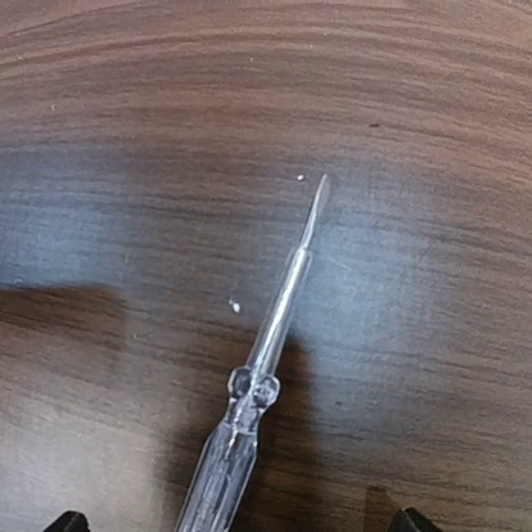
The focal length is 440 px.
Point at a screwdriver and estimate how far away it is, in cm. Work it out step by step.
Pixel: (230, 450)
Edge pixels: (229, 382), (275, 398)
Size in the image = √((275 − 229)² + (398 − 382)²) = 49 px
True size ≈ 1.4 cm
Distance from the camera = focal length × true size ÷ size in the image = 440 × 1.4 ÷ 49 = 12.6 cm
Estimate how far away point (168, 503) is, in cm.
12.1
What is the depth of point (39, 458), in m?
0.13
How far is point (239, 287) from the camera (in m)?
0.12
